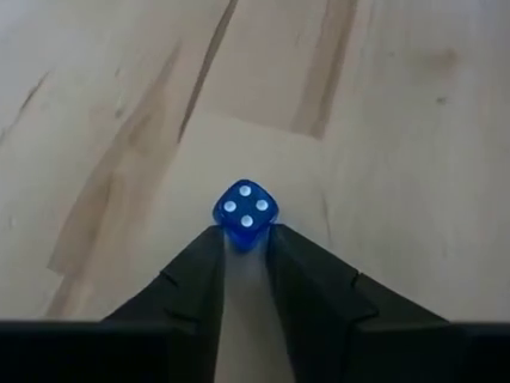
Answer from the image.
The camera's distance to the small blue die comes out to 10.1 cm.
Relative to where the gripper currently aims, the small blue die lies 0.2 cm to the left and 1.1 cm up.
